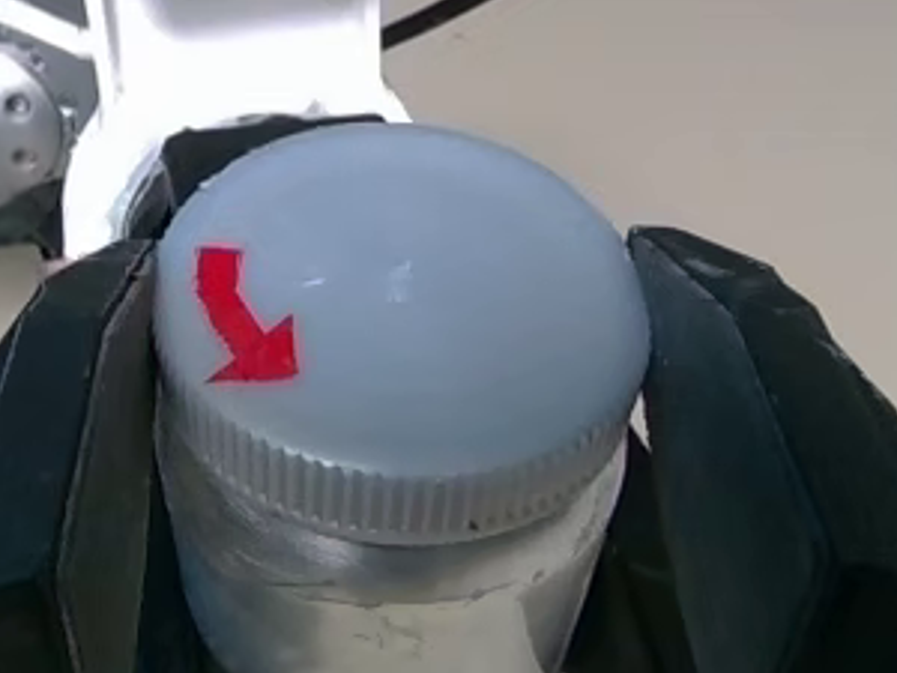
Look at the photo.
Which way does the red arrow travel if it's shoved outward, away from the photo's middle, right or left?
=> left
Which way should I push the red arrow to get it farther from the grey cap at pixel column 408, row 324: left or right, from the camera's view?
=> left
